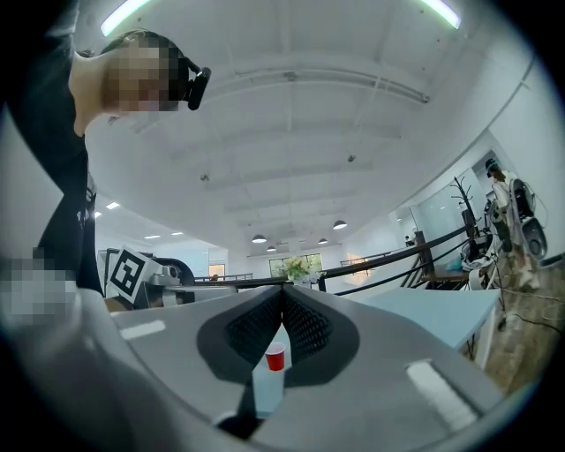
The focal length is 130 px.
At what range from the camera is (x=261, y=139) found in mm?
2545

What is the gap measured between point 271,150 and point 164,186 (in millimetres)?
2634

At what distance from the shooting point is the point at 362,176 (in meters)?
3.954

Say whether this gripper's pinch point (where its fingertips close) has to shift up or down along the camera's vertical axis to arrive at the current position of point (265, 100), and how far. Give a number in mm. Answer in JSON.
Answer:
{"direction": "up", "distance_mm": 2101}

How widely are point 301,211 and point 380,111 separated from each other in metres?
4.337

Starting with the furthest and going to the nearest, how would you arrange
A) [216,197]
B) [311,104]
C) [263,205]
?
[263,205] → [216,197] → [311,104]

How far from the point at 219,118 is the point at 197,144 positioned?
78.3 cm

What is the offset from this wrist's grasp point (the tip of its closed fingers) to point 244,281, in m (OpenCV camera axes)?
(-0.355, 0.488, 1.028)

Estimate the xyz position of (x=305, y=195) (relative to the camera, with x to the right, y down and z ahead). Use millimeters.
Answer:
(782, -972, 4854)

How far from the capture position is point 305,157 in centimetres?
321.1

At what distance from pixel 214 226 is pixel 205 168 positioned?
2403 mm

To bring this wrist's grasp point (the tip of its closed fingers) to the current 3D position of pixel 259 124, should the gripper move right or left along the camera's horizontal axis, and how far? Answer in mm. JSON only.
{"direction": "left", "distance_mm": 454}

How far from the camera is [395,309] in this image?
527mm

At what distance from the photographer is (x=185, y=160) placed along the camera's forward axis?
2.566 meters

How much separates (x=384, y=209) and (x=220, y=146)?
15.911ft

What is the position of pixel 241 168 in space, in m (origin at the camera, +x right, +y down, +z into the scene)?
(-1.109, -1.407, 3.285)

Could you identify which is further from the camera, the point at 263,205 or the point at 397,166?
the point at 263,205

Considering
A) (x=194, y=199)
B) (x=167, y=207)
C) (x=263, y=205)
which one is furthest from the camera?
(x=263, y=205)

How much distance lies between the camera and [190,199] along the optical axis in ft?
10.935

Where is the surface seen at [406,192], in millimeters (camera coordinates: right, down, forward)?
(3150, -766, 2686)

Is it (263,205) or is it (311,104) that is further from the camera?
(263,205)

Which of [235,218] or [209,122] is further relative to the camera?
[235,218]

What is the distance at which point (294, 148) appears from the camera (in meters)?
2.913

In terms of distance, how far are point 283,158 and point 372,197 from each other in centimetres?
327.8

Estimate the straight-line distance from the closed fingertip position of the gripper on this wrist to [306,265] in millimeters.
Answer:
684

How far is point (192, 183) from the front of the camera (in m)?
3.255

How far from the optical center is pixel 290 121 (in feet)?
7.343
